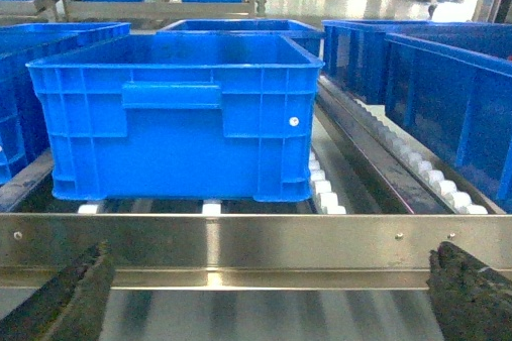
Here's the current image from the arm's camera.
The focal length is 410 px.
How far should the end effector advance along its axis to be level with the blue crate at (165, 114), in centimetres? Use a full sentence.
The approach depth from the fingertips to the blue crate at (165, 114) is about 33.4 cm.

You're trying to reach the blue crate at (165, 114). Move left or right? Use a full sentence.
To bring the tool in line with the blue crate at (165, 114), nudge it left.

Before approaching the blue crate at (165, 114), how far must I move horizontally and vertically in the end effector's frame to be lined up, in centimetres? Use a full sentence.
The alignment correction needed for the blue crate at (165, 114) in the tool frame is 8.9 cm left and 10.5 cm down.

